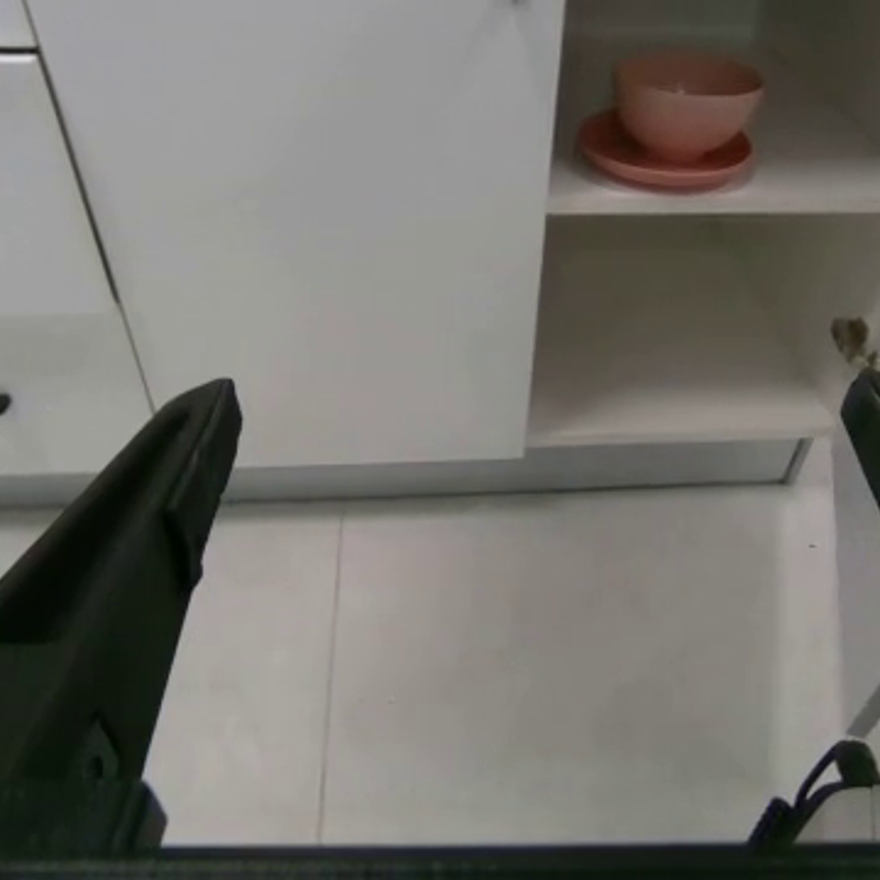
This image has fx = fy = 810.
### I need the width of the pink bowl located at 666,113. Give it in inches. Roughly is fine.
5 in

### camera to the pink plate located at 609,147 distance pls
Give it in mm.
769 mm

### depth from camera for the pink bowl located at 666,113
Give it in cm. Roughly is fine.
73 cm

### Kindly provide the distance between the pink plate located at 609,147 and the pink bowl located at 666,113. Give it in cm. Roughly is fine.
6 cm

